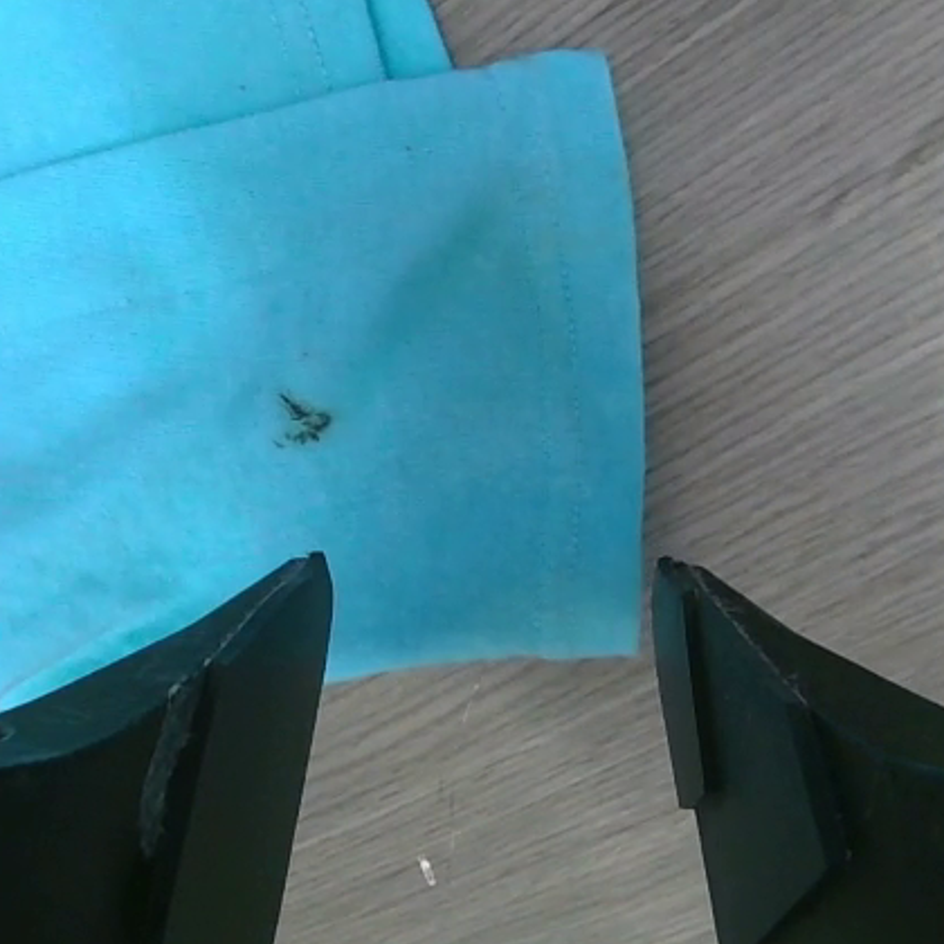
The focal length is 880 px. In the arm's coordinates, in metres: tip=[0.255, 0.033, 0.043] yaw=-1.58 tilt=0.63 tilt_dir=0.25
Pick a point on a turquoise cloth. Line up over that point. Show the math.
Turquoise cloth: pixel (153, 331)
Going straight down, the gripper lands at: (520, 533)
Error right in the picture ~ -0.076 m
Error up in the picture ~ 0.038 m
Picture right, in the arm's axes = (cos(yaw), sin(yaw)) = (cos(-1.58), sin(-1.58)) = (-0.009, -1.000)
Picture up, in the arm's axes = (-sin(yaw), cos(yaw)) = (1.000, -0.009)
Move = error right * picture right + error up * picture up = -0.076 * (-0.009, -1.000) + 0.038 * (1.000, -0.009) = (0.039, 0.076) m
New position = tip + move = (0.255, 0.033) + (0.039, 0.076) = (0.294, 0.109) m
Length of the move = sqrt(0.039**2 + 0.076**2) = 0.085 m
Lined up before moving (within 0.02 m)? 0.085 >= 0.02, so no
